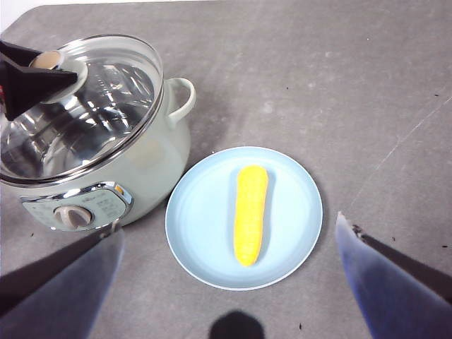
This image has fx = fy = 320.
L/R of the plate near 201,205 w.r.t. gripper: left
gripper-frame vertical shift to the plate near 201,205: 5.3 in down
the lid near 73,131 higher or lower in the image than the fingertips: higher
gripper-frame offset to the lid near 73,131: 9.6 in to the left; 2.1 in down; 14.4 in forward
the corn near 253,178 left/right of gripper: right
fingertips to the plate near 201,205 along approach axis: 10.8 in
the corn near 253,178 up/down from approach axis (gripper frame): 3.5 in down
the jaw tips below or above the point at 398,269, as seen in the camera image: above
